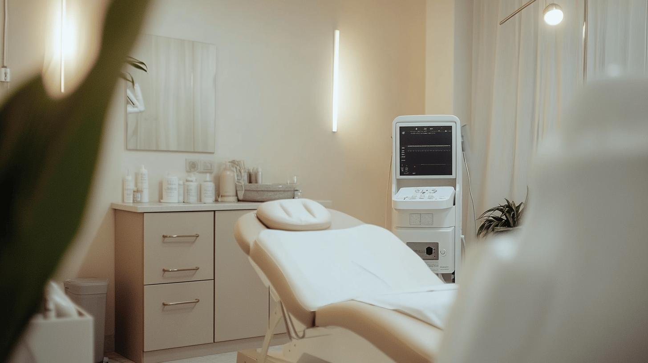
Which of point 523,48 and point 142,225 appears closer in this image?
point 142,225

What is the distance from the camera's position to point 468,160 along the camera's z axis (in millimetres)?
4621

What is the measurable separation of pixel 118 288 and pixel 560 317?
3365 millimetres

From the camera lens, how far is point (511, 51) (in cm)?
441

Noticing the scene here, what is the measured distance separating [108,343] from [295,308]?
2143 millimetres

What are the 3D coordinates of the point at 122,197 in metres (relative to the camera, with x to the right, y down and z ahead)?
(-1.29, 0.10, 3.52)

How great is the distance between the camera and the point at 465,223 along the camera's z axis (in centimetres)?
473

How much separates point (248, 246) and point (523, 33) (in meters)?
3.11

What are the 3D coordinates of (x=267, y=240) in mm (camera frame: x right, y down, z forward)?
(-219, 229, 2139)

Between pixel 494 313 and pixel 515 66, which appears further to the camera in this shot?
pixel 515 66

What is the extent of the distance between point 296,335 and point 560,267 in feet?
5.58

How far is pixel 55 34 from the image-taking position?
322cm

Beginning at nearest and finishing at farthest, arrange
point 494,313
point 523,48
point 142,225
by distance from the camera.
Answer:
point 494,313 < point 142,225 < point 523,48

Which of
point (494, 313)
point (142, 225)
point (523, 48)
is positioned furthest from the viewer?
point (523, 48)

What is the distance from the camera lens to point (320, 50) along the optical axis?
4410mm

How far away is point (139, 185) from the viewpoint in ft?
11.5

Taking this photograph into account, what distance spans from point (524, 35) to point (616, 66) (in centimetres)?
411

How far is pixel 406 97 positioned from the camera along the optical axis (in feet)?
16.1

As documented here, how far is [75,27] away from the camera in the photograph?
117 inches

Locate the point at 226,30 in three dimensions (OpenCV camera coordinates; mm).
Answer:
(-697, -1083, 3941)

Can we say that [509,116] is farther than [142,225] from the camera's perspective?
Yes

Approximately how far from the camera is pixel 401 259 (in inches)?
94.6

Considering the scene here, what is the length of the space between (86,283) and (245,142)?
1.47m
